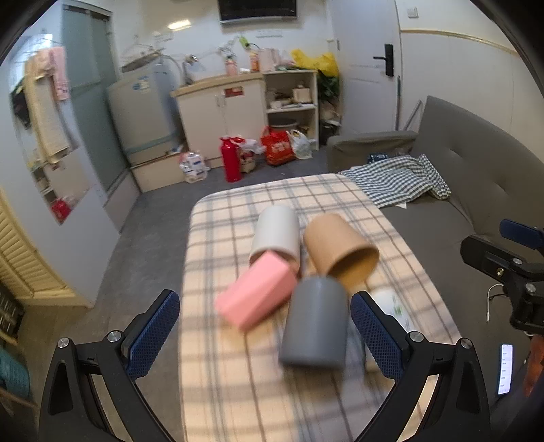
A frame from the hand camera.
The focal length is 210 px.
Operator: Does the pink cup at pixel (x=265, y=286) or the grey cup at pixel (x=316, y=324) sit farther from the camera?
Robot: pink cup
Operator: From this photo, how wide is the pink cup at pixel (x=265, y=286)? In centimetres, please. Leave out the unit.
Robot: 5.7
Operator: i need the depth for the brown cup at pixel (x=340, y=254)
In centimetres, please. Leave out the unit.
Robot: 22.9
